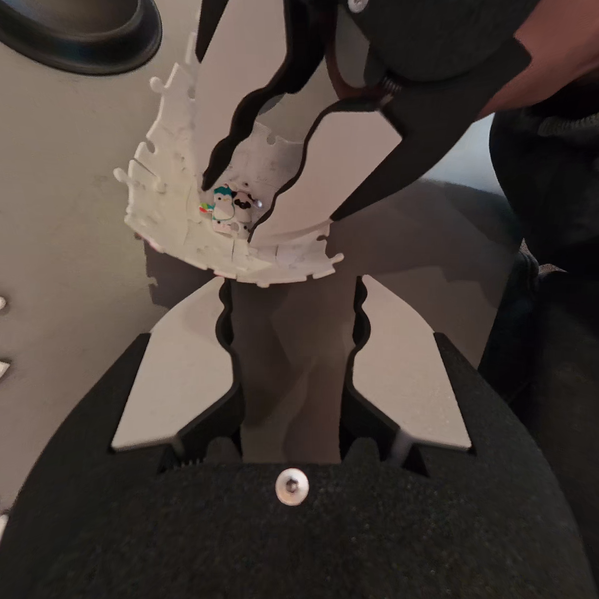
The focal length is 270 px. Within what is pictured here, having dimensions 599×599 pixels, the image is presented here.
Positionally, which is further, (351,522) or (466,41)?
(466,41)

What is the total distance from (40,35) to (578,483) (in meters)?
0.364

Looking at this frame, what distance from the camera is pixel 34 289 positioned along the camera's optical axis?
0.122 meters

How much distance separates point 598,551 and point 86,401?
0.234m

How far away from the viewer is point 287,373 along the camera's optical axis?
0.160 meters

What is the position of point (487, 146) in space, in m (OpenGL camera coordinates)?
(0.195, 0.159, -0.283)

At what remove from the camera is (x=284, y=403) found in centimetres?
15.6

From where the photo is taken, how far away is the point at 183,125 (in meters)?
0.133

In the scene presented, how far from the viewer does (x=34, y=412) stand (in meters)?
0.115

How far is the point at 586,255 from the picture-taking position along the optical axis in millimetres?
212

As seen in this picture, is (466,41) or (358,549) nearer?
(358,549)

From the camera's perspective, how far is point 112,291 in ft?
0.439

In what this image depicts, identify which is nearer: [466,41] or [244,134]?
[466,41]

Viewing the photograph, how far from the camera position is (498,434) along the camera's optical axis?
0.062m

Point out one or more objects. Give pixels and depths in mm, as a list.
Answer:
- grey worktop [42, 191]: 130 mm
- curved white puzzle shell [183, 219]: 133 mm

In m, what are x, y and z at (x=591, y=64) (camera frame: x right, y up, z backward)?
(0.113, 0.091, -0.107)

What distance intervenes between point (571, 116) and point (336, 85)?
0.129 meters

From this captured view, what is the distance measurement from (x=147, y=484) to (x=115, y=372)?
3.8 centimetres
